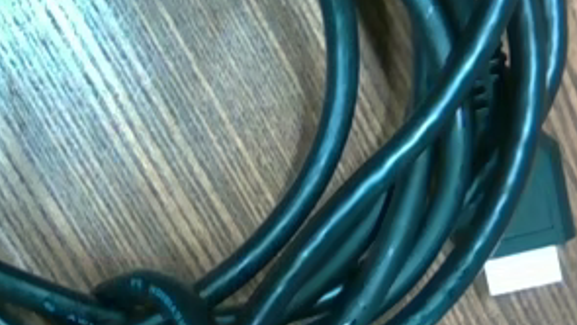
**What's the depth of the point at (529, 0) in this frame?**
12.0 cm.

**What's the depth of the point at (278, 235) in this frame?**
11.7 cm.

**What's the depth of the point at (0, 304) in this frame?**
11.2 cm.

